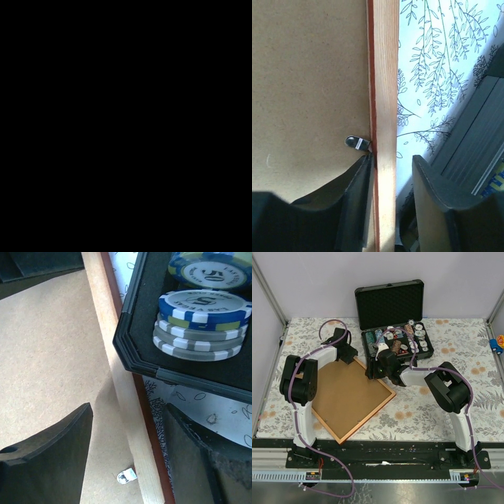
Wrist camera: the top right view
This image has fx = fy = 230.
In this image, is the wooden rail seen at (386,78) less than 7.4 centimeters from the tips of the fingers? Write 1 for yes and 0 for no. 1
